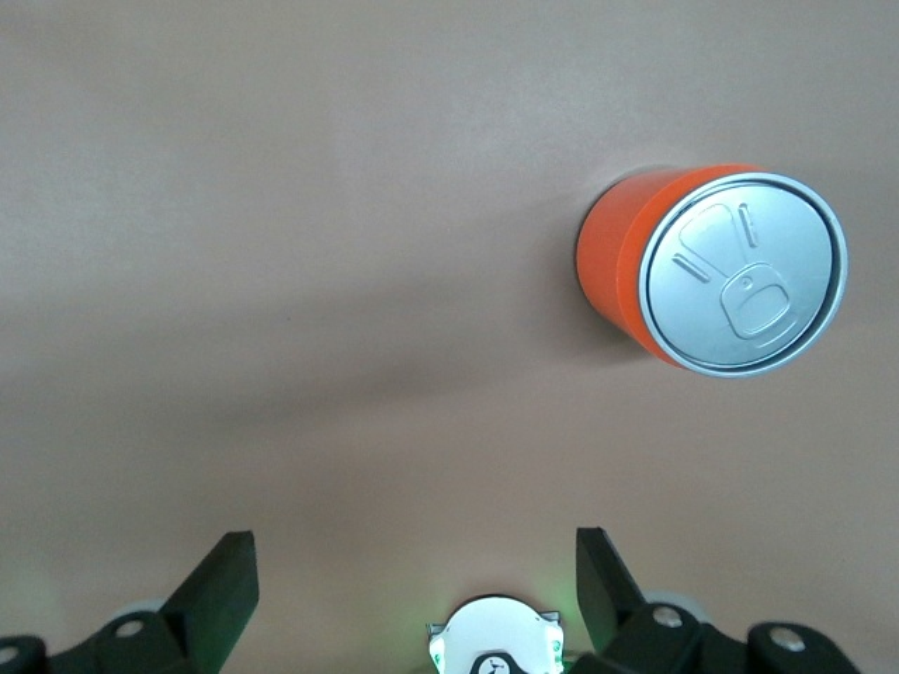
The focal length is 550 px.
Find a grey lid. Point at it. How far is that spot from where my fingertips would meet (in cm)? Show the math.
Where the fingertips would meet: pixel (417, 537), depth ~ 16.4 cm
Grey lid: pixel (745, 267), depth ~ 42.4 cm
Forward = object depth - fingertip depth = 42.4 - 16.4 = 26.0 cm
Right of the fingertips ~ 24.0 cm
Down from the fingertips ~ -11.6 cm
Distance = sqrt(forward**2 + right**2 + down**2) = sqrt(26.0**2 + 24.0**2 + (-11.6)**2) = 37.2 cm
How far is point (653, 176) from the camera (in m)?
0.520
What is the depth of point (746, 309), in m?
0.433
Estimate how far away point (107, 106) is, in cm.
58.6
